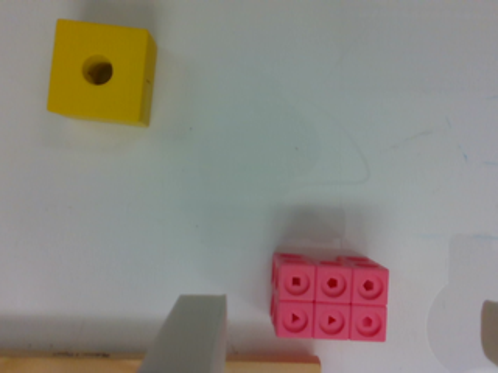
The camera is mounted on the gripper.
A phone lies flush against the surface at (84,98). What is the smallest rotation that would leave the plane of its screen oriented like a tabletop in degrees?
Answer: 2°
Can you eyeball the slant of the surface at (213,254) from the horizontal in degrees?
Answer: 0°
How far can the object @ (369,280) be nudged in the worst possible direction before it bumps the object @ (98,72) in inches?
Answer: 5 inches
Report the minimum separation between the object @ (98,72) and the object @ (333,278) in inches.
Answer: 5 inches
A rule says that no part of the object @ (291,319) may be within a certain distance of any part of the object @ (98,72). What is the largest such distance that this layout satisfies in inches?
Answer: 5 inches
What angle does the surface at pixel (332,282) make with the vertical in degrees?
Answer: 87°
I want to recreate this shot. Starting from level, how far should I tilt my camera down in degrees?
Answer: 88°
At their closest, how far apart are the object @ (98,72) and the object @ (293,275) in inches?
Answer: 4 inches
